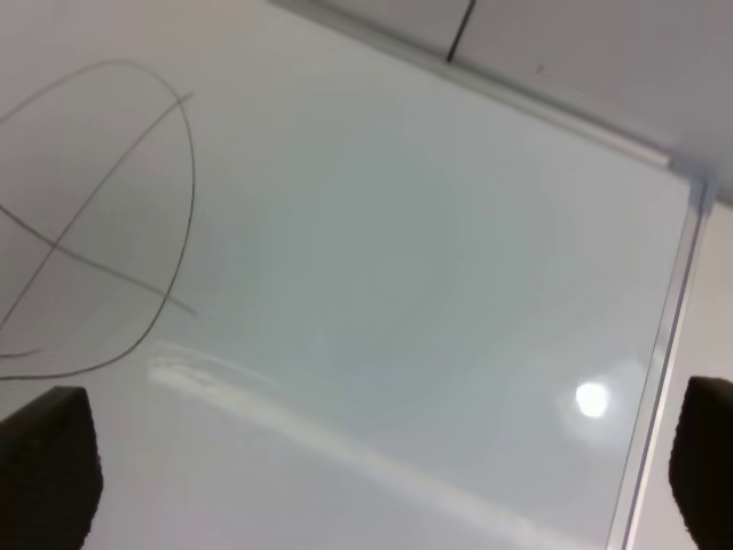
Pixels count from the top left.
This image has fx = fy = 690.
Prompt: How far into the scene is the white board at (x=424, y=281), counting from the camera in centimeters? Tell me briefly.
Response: Depth: 54.2 centimeters.

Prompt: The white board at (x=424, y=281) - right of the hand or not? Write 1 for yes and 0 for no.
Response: 1

